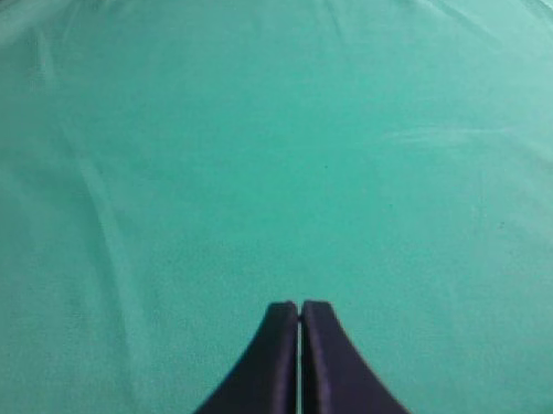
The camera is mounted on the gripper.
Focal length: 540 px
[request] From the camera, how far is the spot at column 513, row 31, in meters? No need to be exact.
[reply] 0.49 meters
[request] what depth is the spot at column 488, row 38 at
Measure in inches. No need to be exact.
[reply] 19 inches
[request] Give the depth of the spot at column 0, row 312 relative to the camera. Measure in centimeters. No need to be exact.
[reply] 29 centimeters
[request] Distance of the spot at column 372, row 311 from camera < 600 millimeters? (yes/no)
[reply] yes
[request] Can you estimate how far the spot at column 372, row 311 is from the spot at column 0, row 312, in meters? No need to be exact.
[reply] 0.20 meters
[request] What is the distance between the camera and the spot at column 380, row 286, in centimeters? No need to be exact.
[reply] 29 centimeters
